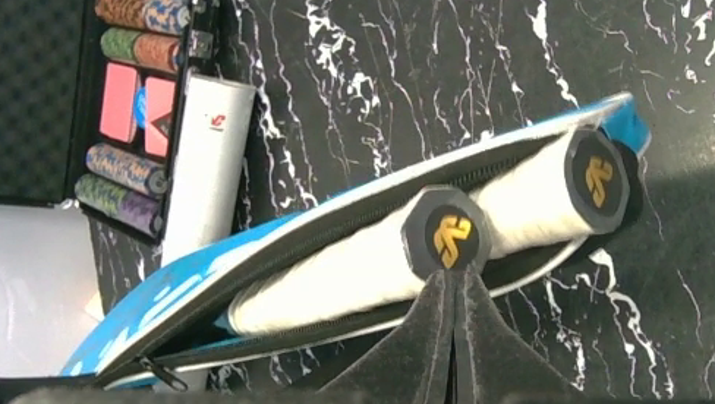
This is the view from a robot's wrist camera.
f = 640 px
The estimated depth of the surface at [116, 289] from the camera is 90.0 cm.
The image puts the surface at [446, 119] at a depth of 53.8 cm.
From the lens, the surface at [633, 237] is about 42.7 cm away.
